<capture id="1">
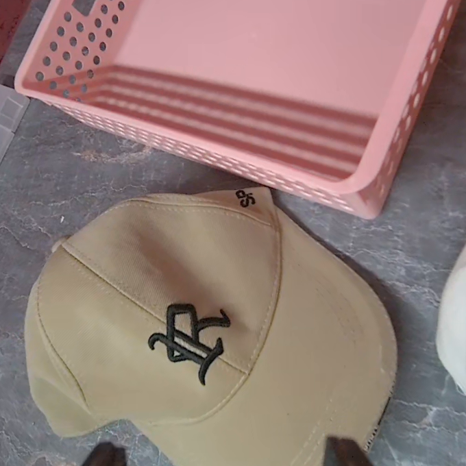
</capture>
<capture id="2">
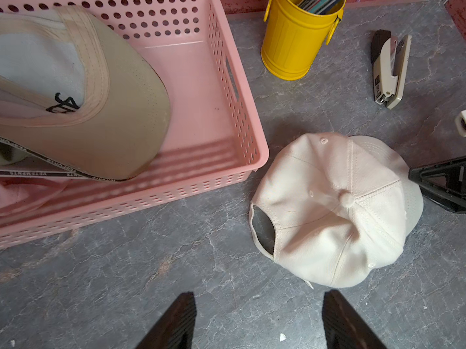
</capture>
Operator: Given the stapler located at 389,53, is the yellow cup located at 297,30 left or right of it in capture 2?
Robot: left
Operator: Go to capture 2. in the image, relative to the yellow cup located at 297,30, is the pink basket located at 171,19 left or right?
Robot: left
